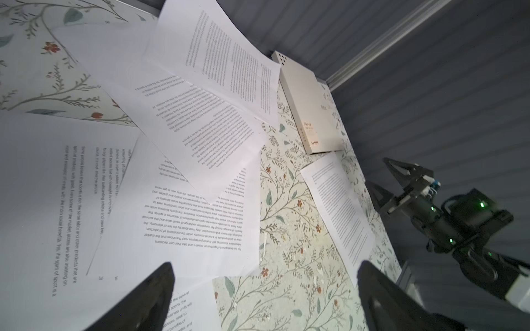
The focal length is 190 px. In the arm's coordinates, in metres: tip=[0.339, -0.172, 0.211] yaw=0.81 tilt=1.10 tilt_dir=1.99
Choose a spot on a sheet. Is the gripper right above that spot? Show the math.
Sheet: at (197, 46)
Going straight down, the gripper lands at: (168, 275)
Offset right in the image ≈ -0.035 m, ignoring height (the point only appears right of the landing spot because of the viewpoint)
Offset up in the image ≈ 0.392 m
Image right, in the arm's axes = (cos(yaw), sin(yaw)) = (cos(0.81), sin(0.81)) = (0.689, 0.724)
Image up, in the arm's axes = (-sin(yaw), cos(yaw)) = (-0.724, 0.689)
Move = offset right × image right + offset up × image up = -0.035 × (0.689, 0.724) + 0.392 × (-0.724, 0.689) = (-0.308, 0.245) m
Goal = tip + move = (0.339, -0.172) + (-0.308, 0.245) = (0.031, 0.073) m
Length of the move = √((-0.308)² + 0.245²) = 0.394 m
Lined up (within 0.02 m)? 0.394 ≥ 0.02, so no
